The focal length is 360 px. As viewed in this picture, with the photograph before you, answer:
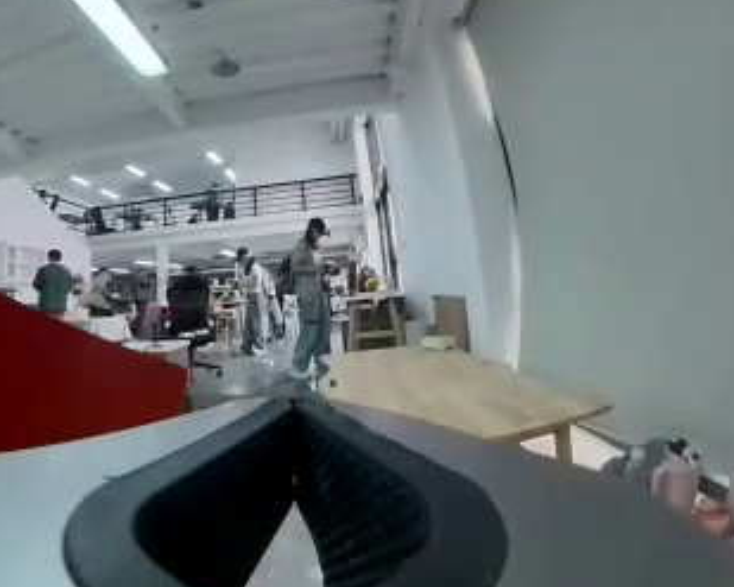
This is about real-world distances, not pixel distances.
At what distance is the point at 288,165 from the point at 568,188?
3.882 m

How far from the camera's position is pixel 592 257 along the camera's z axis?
3.988ft

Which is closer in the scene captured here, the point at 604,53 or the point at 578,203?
the point at 604,53

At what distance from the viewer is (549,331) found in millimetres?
1557

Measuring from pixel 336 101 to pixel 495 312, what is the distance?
2.135 meters

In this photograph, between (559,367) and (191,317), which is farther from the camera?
(191,317)

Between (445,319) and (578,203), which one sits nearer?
(578,203)

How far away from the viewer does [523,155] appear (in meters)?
1.525

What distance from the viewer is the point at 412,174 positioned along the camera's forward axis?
286.7 cm

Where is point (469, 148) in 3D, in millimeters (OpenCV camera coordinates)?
(547, -726, 1765)

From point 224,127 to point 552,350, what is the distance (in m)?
2.846

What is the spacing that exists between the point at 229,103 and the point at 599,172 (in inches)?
110.15

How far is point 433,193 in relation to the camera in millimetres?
2381

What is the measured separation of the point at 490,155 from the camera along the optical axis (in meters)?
1.758

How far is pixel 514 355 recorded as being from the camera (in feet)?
5.846

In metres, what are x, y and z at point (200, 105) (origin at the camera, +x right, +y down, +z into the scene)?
(-1.427, -1.622, 2.626)

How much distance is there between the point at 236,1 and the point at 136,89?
50.21 inches

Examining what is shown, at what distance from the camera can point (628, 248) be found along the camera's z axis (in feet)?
3.401

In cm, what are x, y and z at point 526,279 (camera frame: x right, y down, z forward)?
(76.0, -5.1, 171.4)

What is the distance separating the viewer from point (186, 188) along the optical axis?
430.7 centimetres

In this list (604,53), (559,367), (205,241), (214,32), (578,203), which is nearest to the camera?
(604,53)

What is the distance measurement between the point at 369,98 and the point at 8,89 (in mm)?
3067

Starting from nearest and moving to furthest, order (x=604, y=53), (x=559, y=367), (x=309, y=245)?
(x=604, y=53)
(x=559, y=367)
(x=309, y=245)
